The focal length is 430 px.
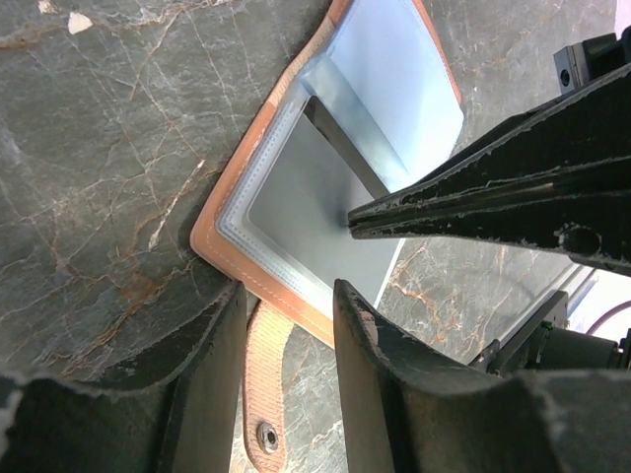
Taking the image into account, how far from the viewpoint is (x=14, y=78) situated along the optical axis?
0.10 metres

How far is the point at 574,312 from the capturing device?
1.794 feet

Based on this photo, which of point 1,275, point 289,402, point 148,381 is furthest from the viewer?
point 289,402

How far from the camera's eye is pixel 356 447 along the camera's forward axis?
0.310 ft

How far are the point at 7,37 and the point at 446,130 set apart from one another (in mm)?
193

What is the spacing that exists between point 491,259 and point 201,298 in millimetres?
253

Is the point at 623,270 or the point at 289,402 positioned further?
the point at 289,402

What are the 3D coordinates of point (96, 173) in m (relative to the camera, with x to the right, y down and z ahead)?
(-0.059, -0.017, 0.111)

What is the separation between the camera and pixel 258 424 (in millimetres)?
164

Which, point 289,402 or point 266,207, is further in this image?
point 289,402

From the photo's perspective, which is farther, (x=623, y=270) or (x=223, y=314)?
(x=623, y=270)

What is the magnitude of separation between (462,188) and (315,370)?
104 mm

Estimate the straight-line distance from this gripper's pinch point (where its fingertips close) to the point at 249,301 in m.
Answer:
0.02

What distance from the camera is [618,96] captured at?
0.10 metres

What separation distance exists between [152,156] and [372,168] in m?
0.10

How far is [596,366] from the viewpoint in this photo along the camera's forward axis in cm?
36.9

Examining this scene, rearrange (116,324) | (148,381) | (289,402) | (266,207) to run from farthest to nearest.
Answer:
(289,402) → (266,207) → (116,324) → (148,381)

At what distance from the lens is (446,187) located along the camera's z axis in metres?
0.14

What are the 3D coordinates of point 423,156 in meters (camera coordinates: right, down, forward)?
(0.053, -0.039, 0.213)

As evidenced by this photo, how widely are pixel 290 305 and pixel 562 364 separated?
0.33 meters

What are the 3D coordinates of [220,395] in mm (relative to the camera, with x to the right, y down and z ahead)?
(-21, 35, 94)

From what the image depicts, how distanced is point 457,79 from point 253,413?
0.21m

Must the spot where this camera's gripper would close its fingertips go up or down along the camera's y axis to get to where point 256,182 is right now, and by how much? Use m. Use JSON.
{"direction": "up", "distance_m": 0.037}

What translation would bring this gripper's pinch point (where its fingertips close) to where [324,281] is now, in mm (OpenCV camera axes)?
(14, -1, 23)

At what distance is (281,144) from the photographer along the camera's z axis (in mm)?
149

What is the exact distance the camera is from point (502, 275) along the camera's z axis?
1.143 feet

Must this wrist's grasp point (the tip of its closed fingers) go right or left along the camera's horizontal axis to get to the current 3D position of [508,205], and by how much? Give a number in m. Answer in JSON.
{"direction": "right", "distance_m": 0.065}
